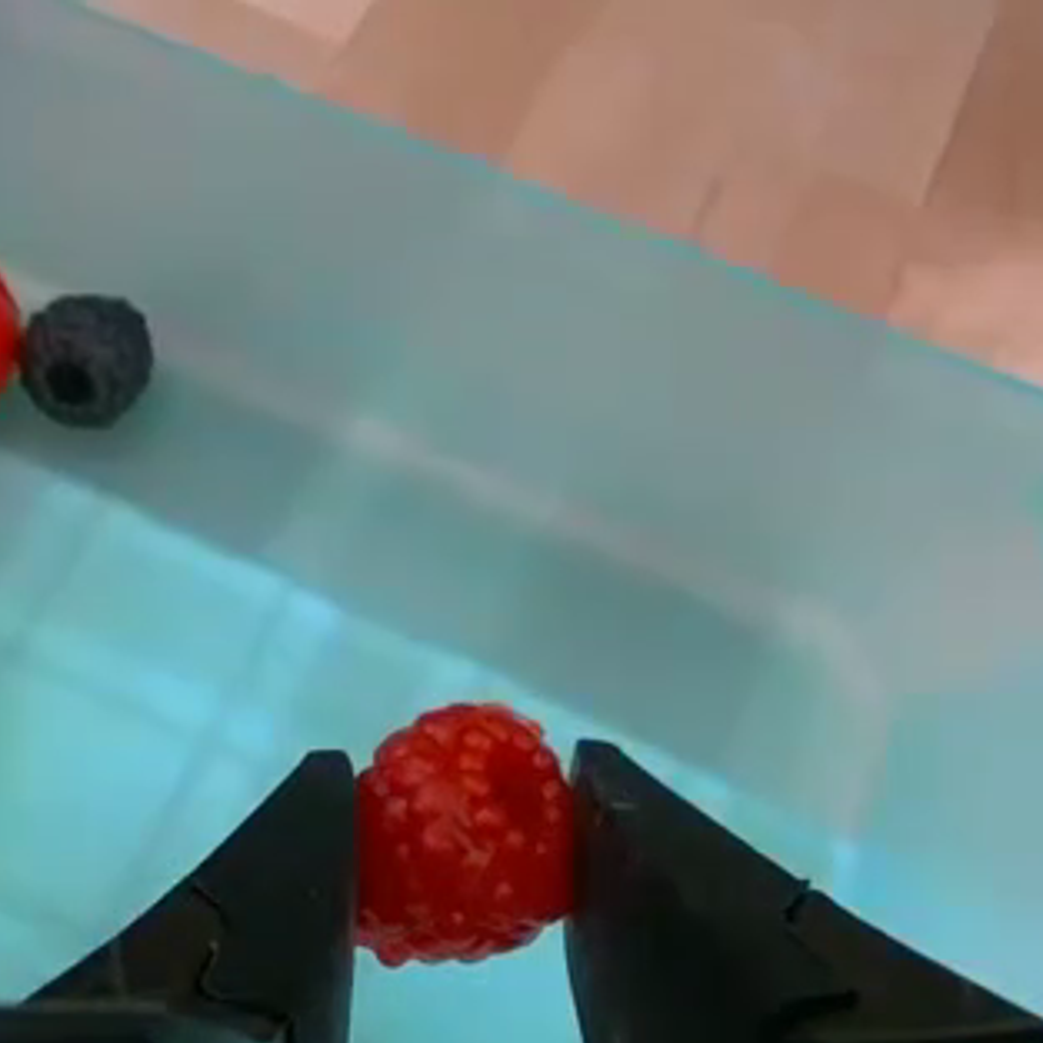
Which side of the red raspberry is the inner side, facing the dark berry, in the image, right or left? Left.
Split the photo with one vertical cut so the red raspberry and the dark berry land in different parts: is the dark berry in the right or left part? Left.
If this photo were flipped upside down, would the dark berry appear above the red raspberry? No.
